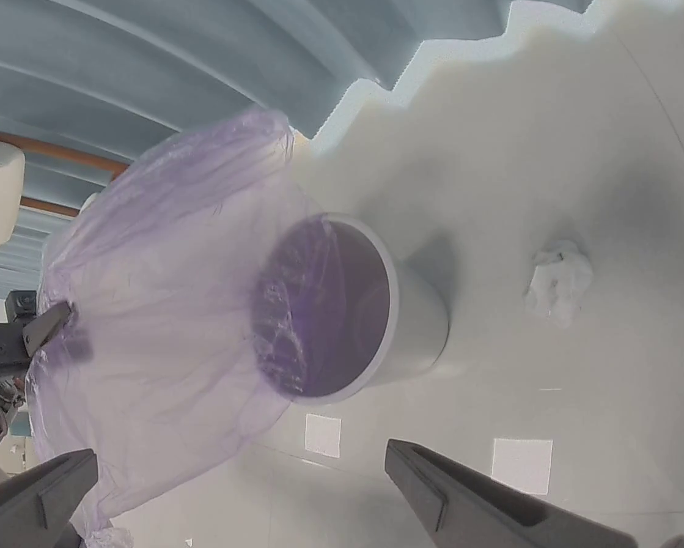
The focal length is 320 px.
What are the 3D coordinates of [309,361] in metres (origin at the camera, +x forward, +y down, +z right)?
(0.386, 0.109, -0.038)

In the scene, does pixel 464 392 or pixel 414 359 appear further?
pixel 464 392

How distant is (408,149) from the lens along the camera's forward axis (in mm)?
618

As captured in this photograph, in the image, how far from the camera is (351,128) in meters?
0.718

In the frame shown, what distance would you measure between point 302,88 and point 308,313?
0.512 meters

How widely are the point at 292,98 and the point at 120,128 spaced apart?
43.9 centimetres

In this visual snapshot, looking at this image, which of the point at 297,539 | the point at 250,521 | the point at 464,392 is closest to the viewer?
the point at 464,392

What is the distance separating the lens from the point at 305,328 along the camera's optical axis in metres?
0.397

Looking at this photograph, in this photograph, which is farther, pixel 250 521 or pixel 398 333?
pixel 250 521

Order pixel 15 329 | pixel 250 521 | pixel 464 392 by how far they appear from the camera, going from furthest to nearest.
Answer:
1. pixel 250 521
2. pixel 464 392
3. pixel 15 329

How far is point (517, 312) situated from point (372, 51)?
506mm

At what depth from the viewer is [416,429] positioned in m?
0.492

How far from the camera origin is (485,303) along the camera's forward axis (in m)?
0.483

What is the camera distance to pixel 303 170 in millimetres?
785

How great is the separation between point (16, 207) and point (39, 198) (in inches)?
6.97

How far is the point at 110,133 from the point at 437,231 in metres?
0.782

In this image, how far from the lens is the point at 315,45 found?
57.9 cm

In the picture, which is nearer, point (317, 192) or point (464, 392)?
point (464, 392)

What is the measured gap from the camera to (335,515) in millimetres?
520

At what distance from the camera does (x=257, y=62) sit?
1.793 feet

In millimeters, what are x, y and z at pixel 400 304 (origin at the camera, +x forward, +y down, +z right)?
(309, 28, 56)

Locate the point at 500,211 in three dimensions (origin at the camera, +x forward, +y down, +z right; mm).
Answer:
(496, -98, 251)

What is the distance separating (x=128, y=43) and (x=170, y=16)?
0.158m
